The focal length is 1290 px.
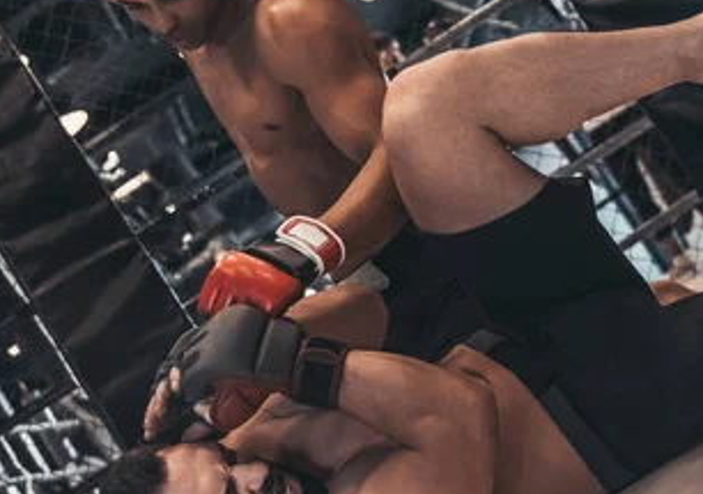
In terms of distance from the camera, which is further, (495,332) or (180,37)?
(180,37)

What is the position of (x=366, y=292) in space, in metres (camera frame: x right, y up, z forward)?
(0.03, -0.08, 2.14)

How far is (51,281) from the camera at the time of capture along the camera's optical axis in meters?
3.01

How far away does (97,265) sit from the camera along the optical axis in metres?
3.02

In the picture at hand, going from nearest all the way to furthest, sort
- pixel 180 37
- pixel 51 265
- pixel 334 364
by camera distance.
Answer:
1. pixel 334 364
2. pixel 180 37
3. pixel 51 265

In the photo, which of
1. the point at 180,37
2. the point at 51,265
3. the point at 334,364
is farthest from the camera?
the point at 51,265

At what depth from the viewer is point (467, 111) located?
5.15 feet

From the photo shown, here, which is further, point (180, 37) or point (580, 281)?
point (180, 37)

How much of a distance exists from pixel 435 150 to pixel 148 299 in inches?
62.2

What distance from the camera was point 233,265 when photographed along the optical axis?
1.55 meters

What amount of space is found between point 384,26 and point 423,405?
309 inches

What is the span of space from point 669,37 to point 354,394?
22.6 inches

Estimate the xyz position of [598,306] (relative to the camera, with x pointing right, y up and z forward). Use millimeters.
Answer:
(321, -78, 1652)

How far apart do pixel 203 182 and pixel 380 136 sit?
2.69m

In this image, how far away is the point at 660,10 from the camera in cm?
279

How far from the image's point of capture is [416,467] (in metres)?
1.53

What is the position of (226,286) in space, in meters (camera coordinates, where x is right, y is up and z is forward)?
(-0.15, -0.05, 1.53)

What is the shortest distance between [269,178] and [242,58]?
0.75 ft

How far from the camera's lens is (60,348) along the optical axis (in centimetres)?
299

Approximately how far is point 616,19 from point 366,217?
1233 mm

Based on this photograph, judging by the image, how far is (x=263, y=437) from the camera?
1.71 meters

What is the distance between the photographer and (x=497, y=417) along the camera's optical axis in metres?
1.65

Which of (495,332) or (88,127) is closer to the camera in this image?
(495,332)
